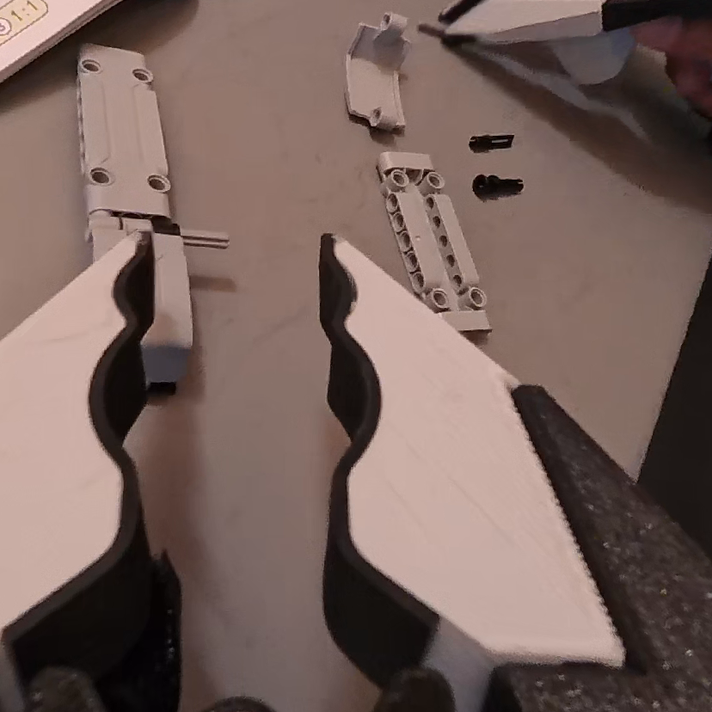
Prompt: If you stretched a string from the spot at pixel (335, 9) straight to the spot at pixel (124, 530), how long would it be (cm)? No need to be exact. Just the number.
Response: 27

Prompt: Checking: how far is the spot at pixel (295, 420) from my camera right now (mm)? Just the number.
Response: 202

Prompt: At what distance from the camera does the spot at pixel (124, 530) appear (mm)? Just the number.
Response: 72

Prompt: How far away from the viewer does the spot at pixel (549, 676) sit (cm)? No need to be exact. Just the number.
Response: 7

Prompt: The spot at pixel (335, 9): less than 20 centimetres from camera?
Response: no

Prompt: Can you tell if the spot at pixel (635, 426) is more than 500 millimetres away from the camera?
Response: no

